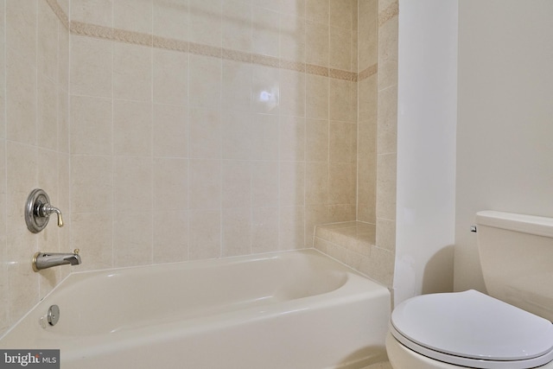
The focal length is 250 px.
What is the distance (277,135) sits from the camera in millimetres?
1764

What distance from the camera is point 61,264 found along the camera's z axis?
106 cm

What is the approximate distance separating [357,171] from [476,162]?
2.77 feet

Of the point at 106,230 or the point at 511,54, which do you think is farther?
the point at 106,230

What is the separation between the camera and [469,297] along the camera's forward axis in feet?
3.31

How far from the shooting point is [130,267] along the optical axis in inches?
57.4

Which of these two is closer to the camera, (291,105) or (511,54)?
(511,54)

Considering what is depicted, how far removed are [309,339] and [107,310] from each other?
1.06 meters

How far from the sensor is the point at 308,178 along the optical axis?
186 centimetres

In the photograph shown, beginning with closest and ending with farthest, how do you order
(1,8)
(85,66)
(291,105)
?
(1,8), (85,66), (291,105)

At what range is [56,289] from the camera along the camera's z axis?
120 centimetres

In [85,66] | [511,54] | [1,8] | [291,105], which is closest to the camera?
[1,8]

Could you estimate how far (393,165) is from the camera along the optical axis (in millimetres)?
1213

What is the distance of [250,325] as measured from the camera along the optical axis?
927 mm

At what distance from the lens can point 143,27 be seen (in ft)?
4.77

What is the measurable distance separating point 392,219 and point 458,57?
927 mm

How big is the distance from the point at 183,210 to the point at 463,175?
158 cm

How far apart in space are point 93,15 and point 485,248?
2.27m

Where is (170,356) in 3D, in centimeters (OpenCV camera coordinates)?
(-35, 56, 82)

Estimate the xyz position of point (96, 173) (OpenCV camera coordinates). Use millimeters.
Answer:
(-994, -62, 1388)

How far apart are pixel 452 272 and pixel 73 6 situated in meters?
2.50

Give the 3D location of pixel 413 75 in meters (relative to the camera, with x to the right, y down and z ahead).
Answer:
(0.67, -0.53, 1.22)
